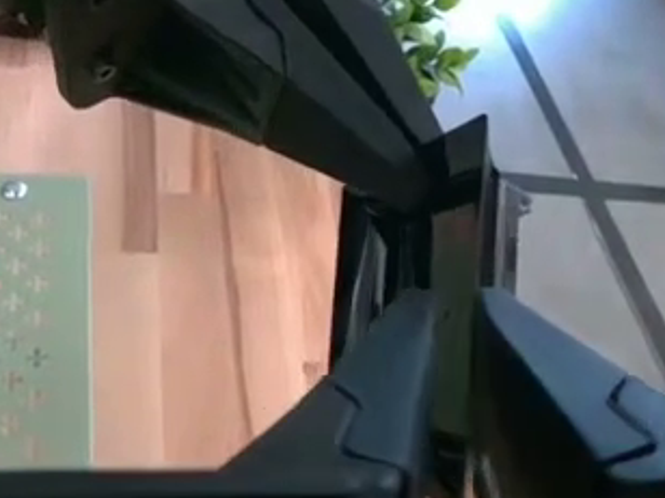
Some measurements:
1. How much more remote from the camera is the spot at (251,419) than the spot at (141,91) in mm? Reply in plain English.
The offset in depth of the spot at (251,419) relative to the spot at (141,91) is 279 mm.
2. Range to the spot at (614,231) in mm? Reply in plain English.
The z-distance from the camera to the spot at (614,231) is 1966 mm.
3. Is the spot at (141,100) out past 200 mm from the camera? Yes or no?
no
